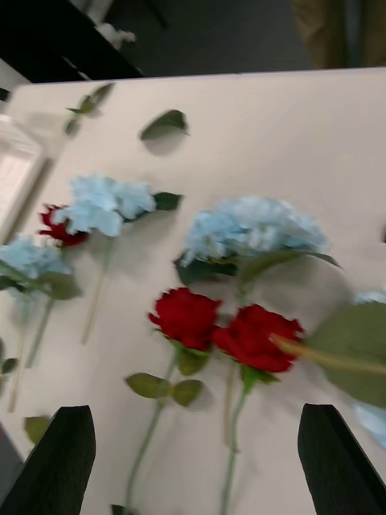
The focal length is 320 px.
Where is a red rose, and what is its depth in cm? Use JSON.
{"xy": [192, 320], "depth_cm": 35.4}
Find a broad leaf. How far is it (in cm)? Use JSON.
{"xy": [144, 385], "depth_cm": 39.3}
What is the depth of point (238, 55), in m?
1.564
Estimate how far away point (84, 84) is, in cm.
78.1
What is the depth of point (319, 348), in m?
0.299
